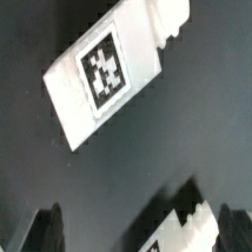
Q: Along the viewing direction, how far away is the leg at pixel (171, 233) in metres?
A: Roughly 0.164m.
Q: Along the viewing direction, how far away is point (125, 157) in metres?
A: Roughly 0.155m.
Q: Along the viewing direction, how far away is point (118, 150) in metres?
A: Roughly 0.153m.
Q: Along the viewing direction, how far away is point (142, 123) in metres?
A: Roughly 0.151m.
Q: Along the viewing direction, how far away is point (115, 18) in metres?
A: Roughly 0.106m.
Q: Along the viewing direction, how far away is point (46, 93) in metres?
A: Roughly 0.136m.
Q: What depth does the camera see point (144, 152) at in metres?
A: About 0.157m.
